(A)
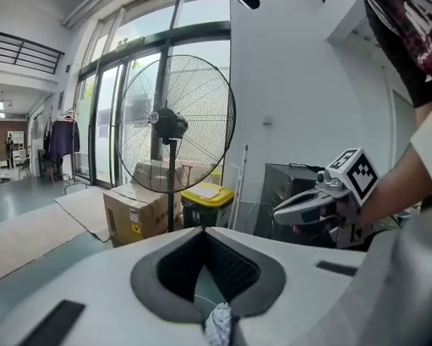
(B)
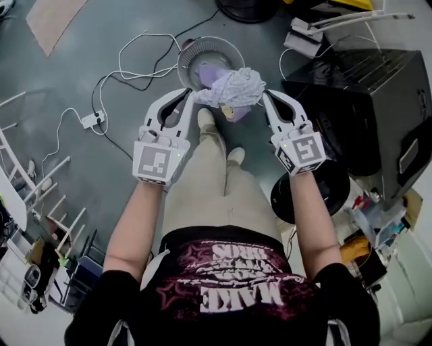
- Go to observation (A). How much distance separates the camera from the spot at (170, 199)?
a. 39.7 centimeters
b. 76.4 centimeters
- b.
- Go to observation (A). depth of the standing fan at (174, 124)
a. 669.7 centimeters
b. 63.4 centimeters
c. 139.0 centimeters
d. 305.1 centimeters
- b.
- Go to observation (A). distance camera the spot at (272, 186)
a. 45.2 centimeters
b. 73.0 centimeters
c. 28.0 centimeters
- b.
